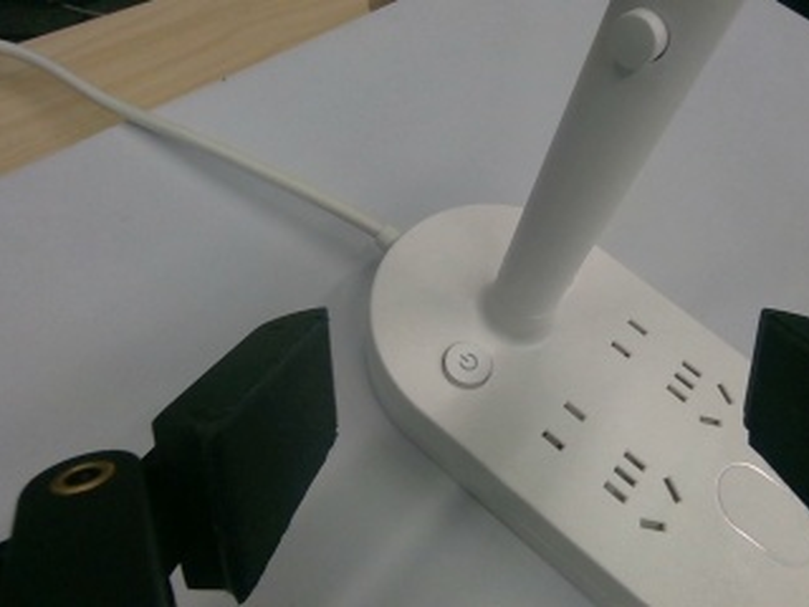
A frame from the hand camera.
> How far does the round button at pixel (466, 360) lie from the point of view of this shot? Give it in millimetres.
Looks like 177 millimetres.
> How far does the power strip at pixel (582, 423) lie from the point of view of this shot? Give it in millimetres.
Looks like 177 millimetres.
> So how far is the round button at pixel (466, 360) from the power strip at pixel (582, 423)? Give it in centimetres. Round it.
Somewhere around 4 centimetres.
